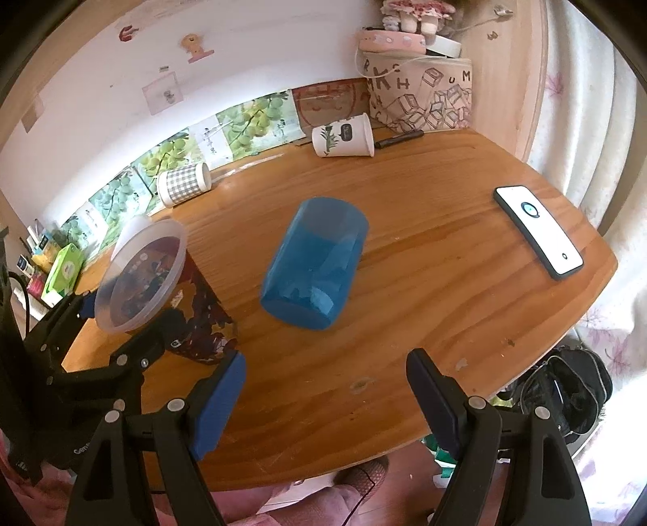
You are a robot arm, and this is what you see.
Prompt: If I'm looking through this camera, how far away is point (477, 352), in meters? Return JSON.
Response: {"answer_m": 0.17}

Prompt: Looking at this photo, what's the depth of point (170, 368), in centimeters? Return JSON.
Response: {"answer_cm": 21}

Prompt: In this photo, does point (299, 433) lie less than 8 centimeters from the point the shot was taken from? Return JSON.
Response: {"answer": false}

